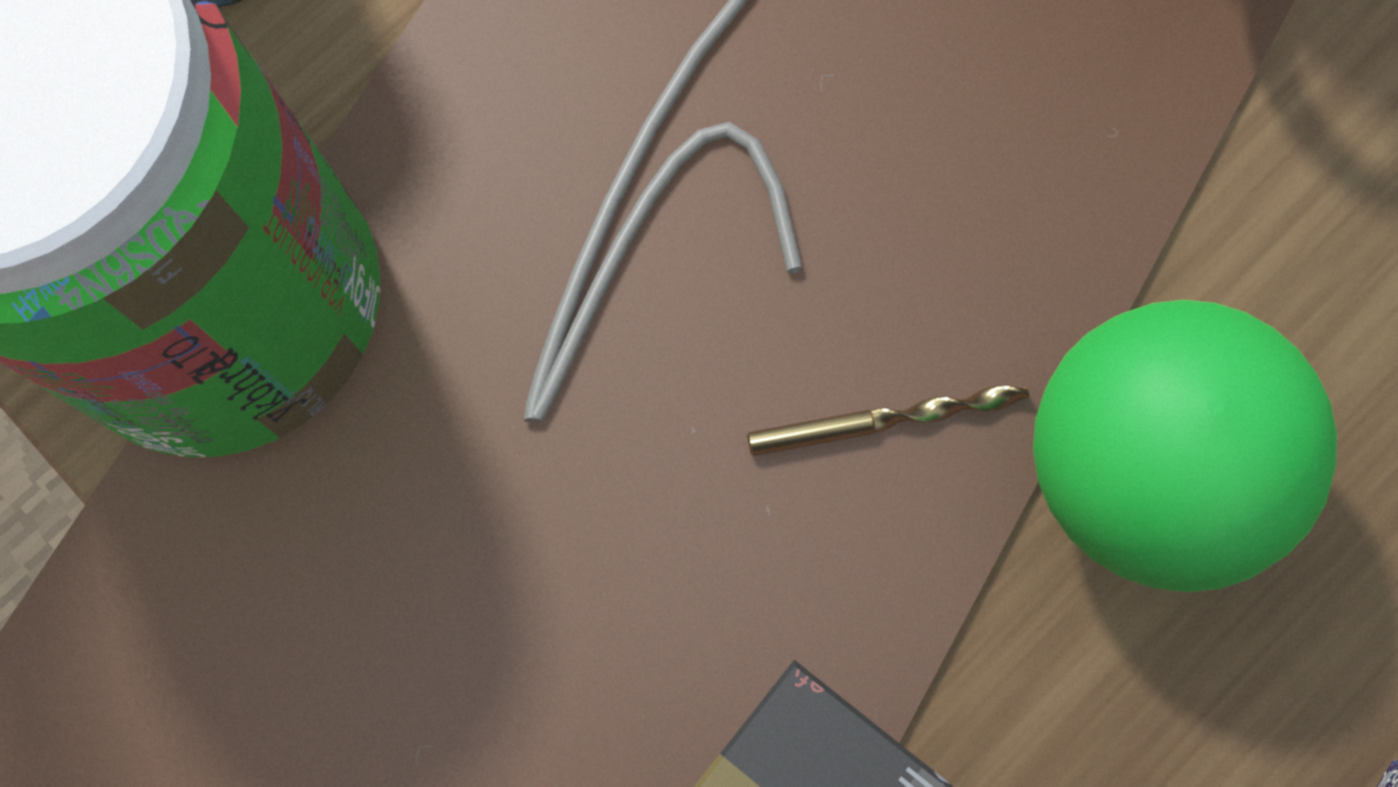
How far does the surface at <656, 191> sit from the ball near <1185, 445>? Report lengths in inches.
6.3 inches
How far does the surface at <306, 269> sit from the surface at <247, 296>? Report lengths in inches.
0.9 inches
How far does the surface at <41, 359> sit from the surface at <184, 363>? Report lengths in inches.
1.2 inches
